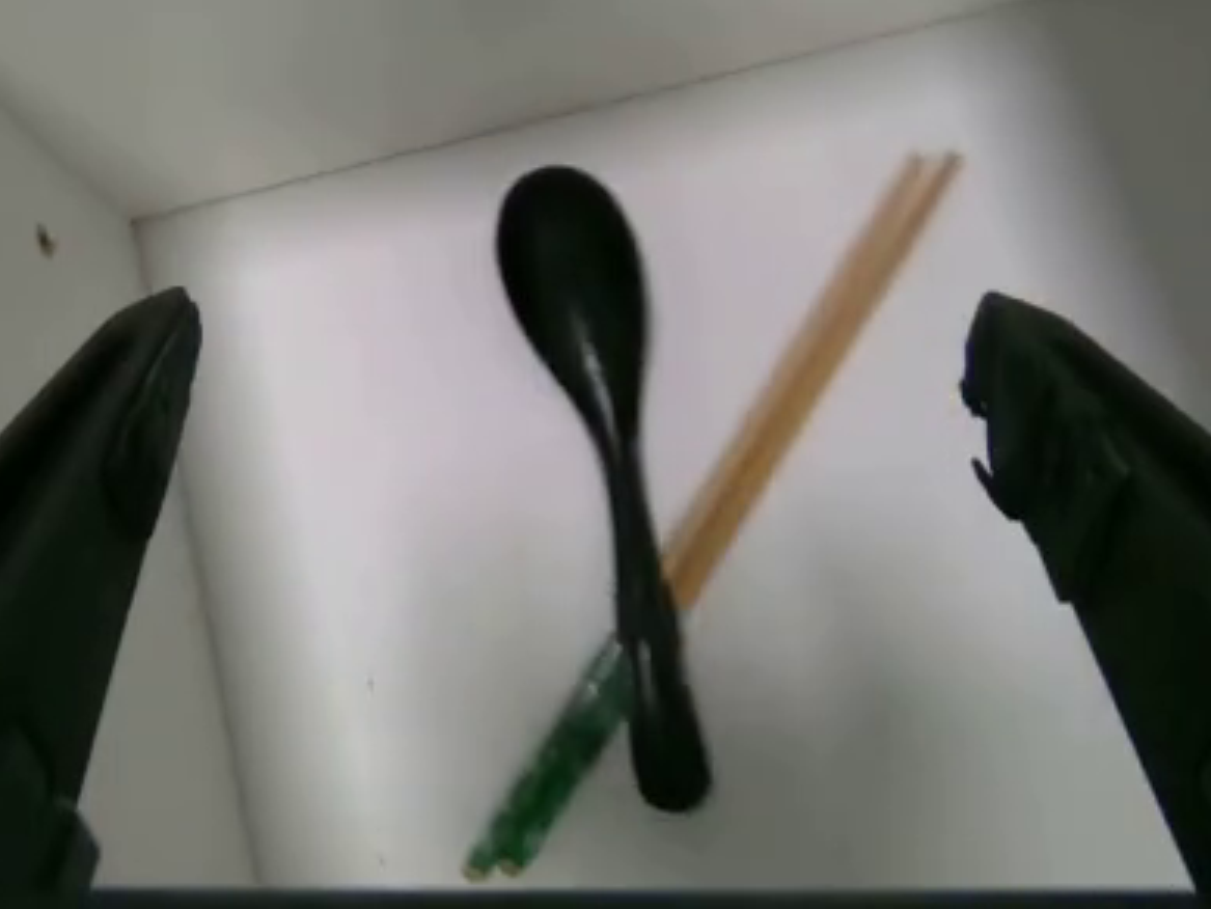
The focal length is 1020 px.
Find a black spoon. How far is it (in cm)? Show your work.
Pixel: (583, 287)
Edges: (545, 168), (703, 796)
Span in pixels = √((703 − 545)² + (796 − 168)²) = 648 px
Physical span ≈ 17.4 cm
Distance = focal length × physical span / span in pixels = 1020 × 17.4 / 648 = 27.4 cm
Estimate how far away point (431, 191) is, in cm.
31.0
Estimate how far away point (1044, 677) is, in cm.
26.2
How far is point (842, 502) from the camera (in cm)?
28.1
